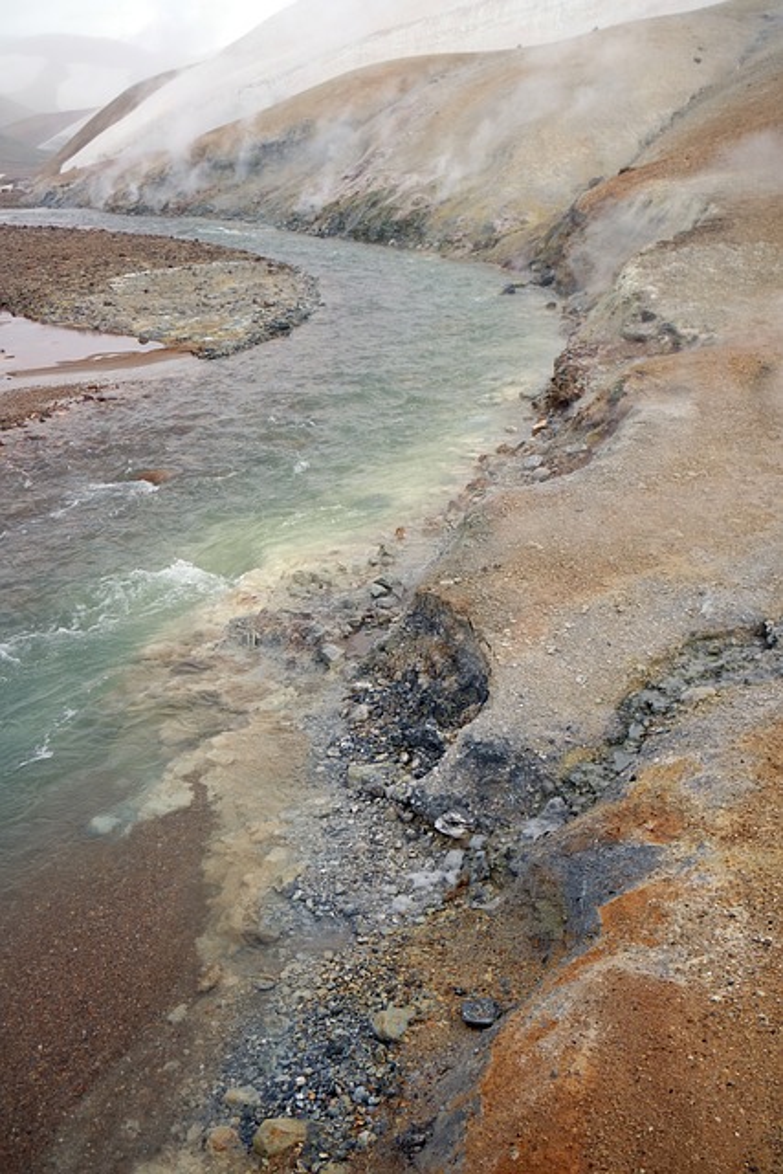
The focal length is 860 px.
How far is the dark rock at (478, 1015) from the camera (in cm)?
805.5
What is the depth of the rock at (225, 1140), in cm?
759.8
